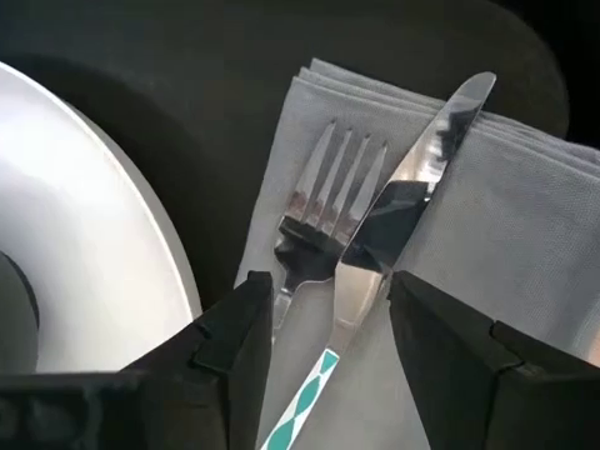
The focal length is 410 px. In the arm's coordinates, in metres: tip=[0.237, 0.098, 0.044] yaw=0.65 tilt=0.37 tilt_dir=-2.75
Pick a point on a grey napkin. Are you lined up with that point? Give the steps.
Grey napkin: pixel (504, 238)
Spot straight below the gripper: (372, 244)
Gap right in the picture ≈ 0.041 m
Gap up in the picture ≈ 0.010 m
Picture right, in the arm's axes = (cos(yaw), sin(yaw)) = (cos(0.65), sin(0.65)) = (0.796, 0.605)
Picture up, in the arm's axes = (-sin(yaw), cos(yaw)) = (-0.605, 0.796)
Move = gap right · picture right + gap up · picture up = 0.041 · (0.796, 0.605) + 0.010 · (-0.605, 0.796) = (0.027, 0.033) m
Goal = tip + move = (0.237, 0.098) + (0.027, 0.033) = (0.264, 0.131) m
Length of the move = √(0.027² + 0.033²) = 0.043 m
Lined up (within 0.02 m)? 0.043 ≥ 0.02, so no
